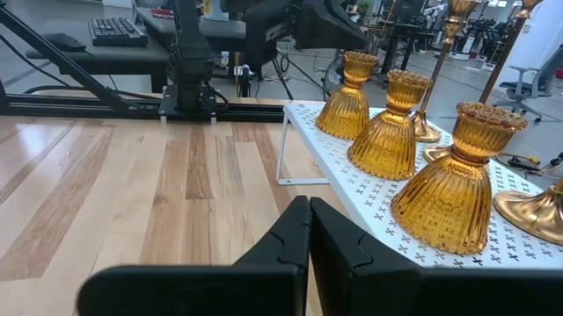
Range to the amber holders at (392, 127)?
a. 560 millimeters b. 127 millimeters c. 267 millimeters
c. 267 millimeters
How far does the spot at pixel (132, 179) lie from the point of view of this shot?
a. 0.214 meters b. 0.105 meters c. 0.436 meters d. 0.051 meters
c. 0.436 meters
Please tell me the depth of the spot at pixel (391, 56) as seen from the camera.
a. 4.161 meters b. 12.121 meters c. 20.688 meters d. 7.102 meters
a. 4.161 meters
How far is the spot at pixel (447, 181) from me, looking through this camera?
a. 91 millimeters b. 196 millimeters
b. 196 millimeters
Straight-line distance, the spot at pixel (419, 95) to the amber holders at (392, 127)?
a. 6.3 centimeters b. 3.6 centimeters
b. 3.6 centimeters
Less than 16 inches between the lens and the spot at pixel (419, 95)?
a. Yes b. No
a. Yes
